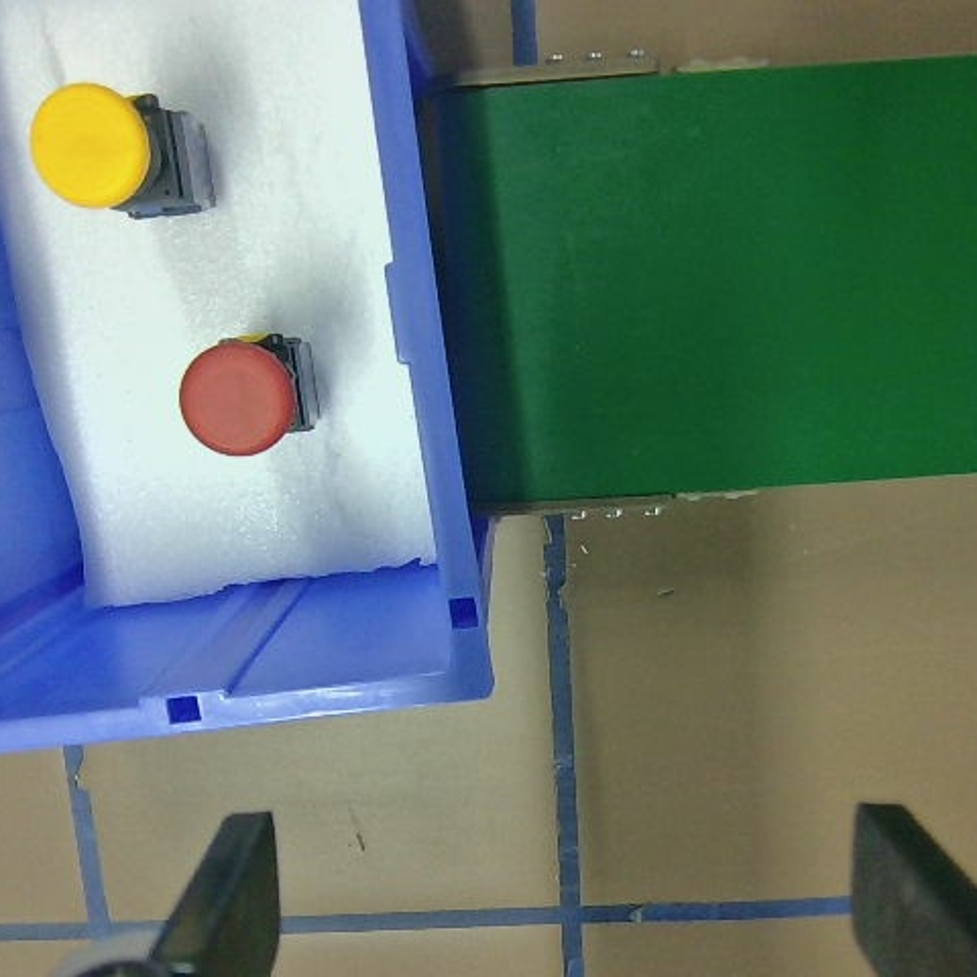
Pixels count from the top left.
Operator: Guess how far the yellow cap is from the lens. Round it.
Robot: 12 inches
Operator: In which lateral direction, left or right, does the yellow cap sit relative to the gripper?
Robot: Left
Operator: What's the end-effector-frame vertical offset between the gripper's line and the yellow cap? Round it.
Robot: 6 inches up
